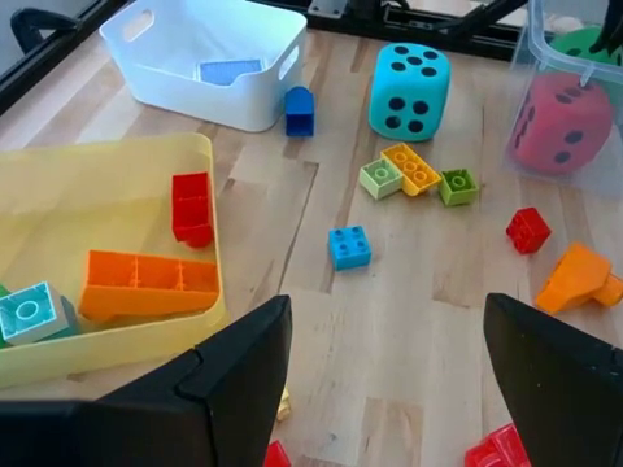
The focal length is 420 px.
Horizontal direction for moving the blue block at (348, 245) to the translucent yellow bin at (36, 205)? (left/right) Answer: Left.
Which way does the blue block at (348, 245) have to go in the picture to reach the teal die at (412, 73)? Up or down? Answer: Up.
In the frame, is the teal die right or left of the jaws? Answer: Right.
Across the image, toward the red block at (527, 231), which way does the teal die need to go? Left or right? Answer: Right.
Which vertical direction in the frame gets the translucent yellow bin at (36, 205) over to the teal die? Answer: Up.
